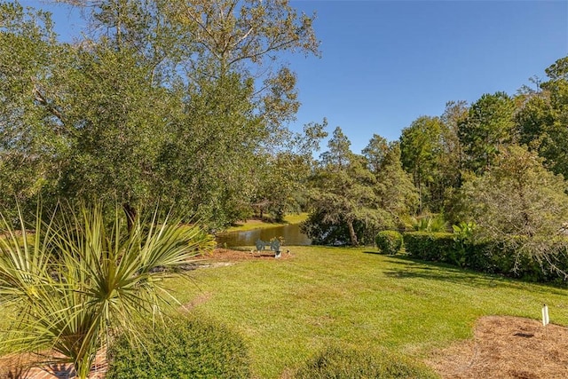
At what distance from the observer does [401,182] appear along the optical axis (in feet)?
58.4

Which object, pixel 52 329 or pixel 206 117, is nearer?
pixel 52 329

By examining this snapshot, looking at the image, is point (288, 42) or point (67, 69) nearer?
point (67, 69)

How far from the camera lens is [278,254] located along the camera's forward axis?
1246cm

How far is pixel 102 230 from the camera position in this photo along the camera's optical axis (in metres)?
2.90

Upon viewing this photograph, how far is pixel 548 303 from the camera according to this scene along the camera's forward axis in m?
6.88

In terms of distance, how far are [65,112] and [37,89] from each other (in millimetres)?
670

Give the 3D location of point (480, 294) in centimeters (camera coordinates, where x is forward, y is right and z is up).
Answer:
(760, 479, -255)

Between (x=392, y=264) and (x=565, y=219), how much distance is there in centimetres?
563

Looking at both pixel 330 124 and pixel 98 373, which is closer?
pixel 98 373

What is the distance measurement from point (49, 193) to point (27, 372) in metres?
4.67

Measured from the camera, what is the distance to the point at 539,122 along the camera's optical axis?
91.2 ft

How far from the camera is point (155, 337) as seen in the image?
3164 millimetres

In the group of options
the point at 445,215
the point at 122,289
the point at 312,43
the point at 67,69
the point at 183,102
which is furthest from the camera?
the point at 445,215

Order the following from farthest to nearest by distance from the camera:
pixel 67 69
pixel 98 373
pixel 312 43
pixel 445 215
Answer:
pixel 445 215 > pixel 312 43 > pixel 67 69 > pixel 98 373

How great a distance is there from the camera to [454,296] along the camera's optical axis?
7328mm

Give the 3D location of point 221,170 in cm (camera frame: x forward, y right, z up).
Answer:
(762, -153, 46)

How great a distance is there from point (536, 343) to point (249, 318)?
4550 mm

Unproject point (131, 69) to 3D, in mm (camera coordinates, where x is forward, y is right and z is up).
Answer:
(6941, -3390, 2669)

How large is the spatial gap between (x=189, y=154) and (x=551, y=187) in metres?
10.7

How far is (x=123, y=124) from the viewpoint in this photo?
21.6 feet

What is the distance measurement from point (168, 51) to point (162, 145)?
2.85 meters

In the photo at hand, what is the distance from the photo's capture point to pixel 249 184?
9.44m
